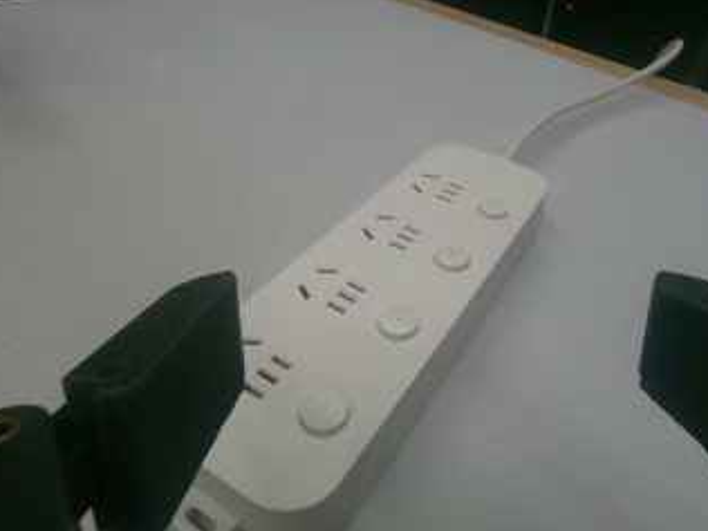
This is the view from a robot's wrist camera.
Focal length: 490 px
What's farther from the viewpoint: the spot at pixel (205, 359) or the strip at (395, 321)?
The strip at (395, 321).

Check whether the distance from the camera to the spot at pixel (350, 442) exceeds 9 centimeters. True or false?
True.

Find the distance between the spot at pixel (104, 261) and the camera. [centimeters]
23.6 centimeters.

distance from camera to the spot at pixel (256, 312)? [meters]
0.174 meters.

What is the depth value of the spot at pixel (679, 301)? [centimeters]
7.9 centimeters.

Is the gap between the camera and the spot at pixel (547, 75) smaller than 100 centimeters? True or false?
True.

